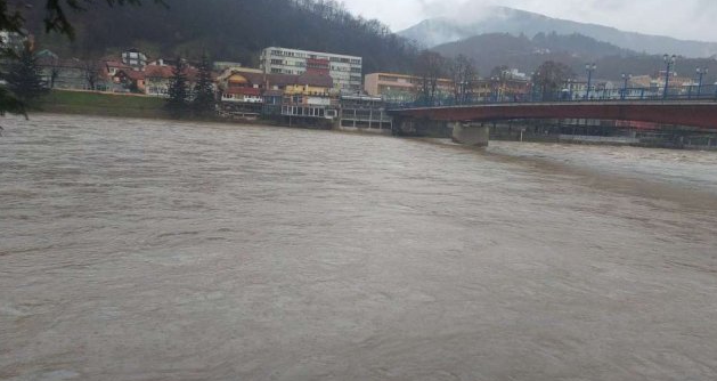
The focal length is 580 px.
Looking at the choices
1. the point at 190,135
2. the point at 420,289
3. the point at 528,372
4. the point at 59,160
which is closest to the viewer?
the point at 528,372

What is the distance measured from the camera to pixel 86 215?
1157cm

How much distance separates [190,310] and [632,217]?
13.6 metres

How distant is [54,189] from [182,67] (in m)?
66.4

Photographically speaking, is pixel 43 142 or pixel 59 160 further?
pixel 43 142

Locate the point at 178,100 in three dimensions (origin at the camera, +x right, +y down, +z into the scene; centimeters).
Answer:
(-2225, -1105, 7204)

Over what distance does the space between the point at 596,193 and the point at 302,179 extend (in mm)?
11189

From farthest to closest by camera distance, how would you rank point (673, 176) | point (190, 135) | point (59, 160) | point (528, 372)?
point (190, 135) > point (673, 176) > point (59, 160) > point (528, 372)

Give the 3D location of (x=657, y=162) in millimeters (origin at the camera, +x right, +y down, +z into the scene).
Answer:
(23490, -2197, 46059)

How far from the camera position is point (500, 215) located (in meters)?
14.8

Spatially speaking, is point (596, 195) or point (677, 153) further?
point (677, 153)

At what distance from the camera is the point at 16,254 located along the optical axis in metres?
8.28

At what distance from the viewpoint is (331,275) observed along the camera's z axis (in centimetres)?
799

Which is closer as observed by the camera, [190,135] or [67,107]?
[190,135]

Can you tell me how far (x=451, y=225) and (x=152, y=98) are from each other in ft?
231

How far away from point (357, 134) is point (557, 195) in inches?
2232

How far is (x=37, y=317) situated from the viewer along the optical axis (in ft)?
19.2

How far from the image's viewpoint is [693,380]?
17.4 ft

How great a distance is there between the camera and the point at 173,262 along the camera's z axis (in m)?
8.24

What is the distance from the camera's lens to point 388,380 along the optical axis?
490cm

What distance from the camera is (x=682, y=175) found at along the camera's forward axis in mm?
34566

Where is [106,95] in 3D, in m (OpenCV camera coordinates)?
(-30.99, -11.71, 71.68)

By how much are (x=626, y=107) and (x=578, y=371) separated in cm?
3500
